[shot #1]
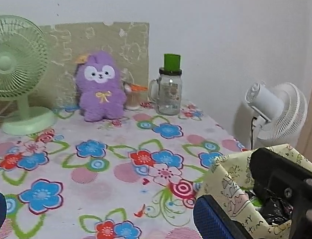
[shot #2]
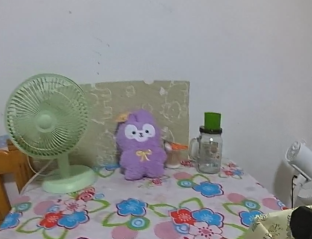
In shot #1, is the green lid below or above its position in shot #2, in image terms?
above
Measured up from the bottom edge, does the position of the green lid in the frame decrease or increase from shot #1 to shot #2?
decrease
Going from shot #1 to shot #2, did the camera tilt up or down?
up
